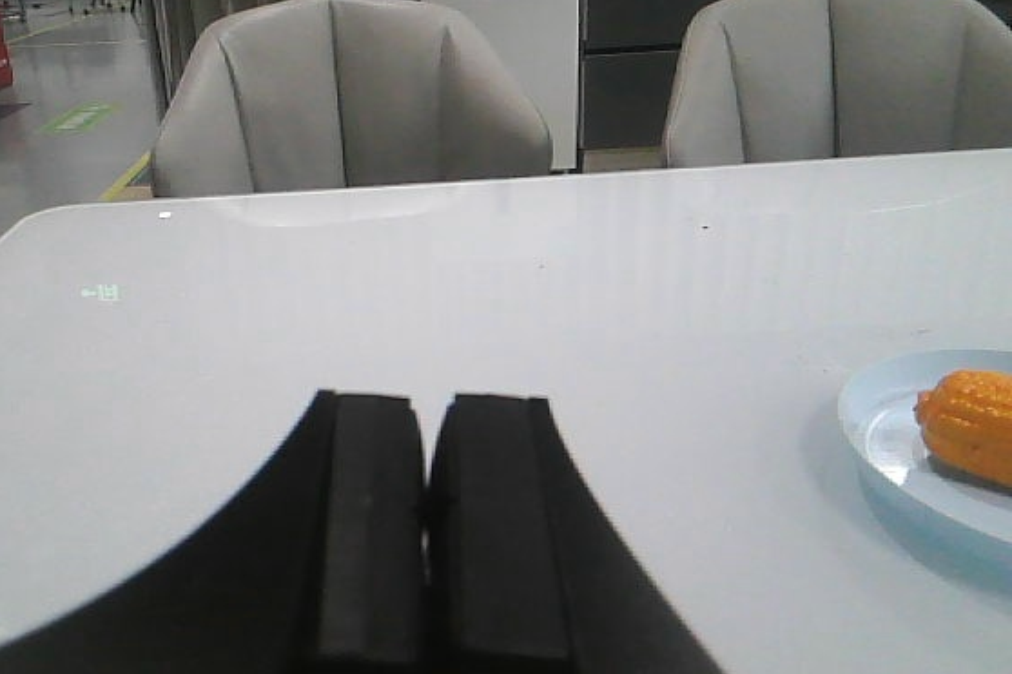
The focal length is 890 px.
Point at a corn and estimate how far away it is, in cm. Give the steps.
Location: (965, 415)
Opposite edges: (963, 370), (963, 470)
Size in the image = 470 − 370 = 100 px
Real size ≈ 4.6 cm
Depth = focal length × real size ÷ size in the image = 890 × 4.6 ÷ 100 = 40.9 cm
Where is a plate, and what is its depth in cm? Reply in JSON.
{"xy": [965, 515], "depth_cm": 39.4}
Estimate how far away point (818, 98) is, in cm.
110.4
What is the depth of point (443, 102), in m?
1.153
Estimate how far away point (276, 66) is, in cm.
114.5
